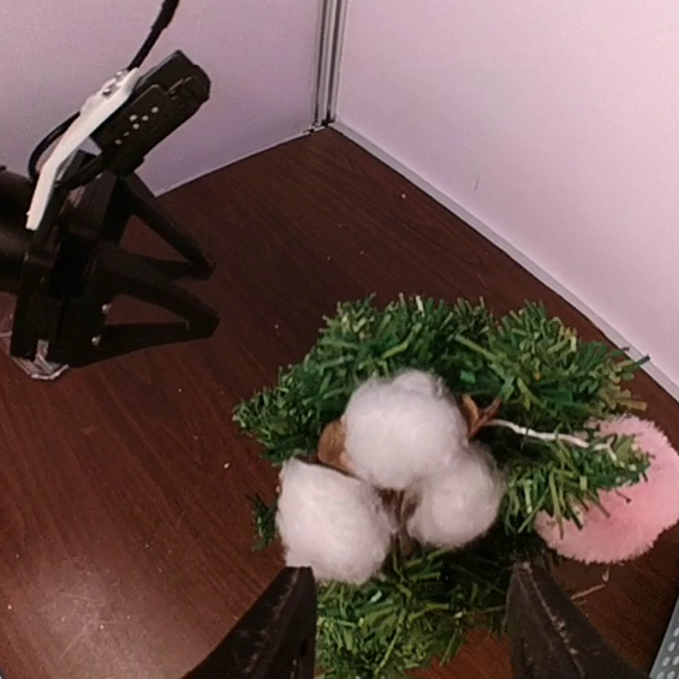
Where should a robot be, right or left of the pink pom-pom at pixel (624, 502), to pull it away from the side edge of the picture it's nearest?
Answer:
left
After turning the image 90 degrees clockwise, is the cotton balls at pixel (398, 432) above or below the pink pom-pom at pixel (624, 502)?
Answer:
above
